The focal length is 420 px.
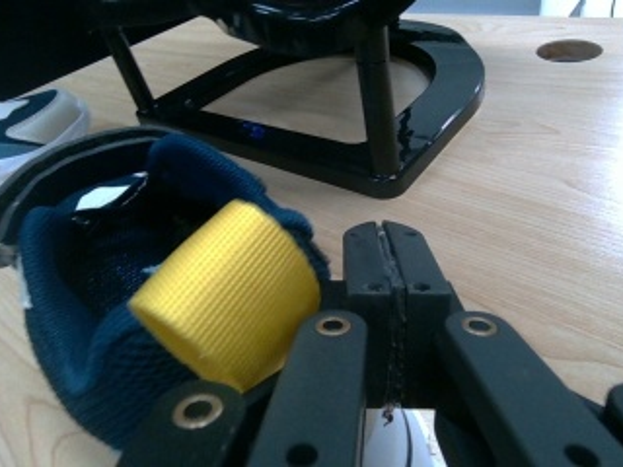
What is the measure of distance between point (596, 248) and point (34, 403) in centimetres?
25.8

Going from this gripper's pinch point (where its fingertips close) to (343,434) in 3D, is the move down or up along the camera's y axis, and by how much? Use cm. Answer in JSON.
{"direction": "down", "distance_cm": 1.7}

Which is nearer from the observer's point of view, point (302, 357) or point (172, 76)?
point (302, 357)

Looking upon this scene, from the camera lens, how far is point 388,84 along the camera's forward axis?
205 millimetres

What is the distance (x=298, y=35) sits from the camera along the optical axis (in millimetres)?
190

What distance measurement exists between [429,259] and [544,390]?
3.8cm

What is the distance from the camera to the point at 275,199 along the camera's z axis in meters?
0.263

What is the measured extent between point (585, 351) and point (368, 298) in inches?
4.83

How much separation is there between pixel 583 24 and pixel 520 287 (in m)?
0.327

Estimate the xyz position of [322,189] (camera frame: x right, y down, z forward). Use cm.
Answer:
(0.7, -2.7, 26.1)

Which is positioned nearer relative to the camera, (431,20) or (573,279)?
(573,279)

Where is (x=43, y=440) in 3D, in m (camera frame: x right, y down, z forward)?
(-0.106, 0.082, 0.175)

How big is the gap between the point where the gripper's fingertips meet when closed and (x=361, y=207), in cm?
13.2

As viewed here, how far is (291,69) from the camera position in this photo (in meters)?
0.420

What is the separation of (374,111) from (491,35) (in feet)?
0.841

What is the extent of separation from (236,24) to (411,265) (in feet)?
0.593

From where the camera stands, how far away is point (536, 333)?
0.160 meters

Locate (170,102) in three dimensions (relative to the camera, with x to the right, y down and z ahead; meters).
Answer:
(-0.124, -0.117, 0.384)

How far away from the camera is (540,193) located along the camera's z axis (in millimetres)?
218

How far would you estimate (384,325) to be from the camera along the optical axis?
77 mm

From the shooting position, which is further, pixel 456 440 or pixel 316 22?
pixel 316 22

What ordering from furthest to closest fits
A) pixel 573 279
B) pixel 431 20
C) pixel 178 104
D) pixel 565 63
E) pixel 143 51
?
pixel 143 51, pixel 431 20, pixel 178 104, pixel 565 63, pixel 573 279

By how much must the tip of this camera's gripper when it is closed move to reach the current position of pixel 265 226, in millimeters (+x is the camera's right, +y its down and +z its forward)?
(-26, -8, -27)

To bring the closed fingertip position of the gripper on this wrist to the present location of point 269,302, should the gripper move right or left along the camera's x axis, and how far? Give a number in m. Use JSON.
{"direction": "left", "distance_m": 0.025}

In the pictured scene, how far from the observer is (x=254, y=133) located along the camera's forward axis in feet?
1.016

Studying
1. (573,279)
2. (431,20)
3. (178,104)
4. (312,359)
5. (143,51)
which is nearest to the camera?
(312,359)

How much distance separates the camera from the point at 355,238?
10.0cm
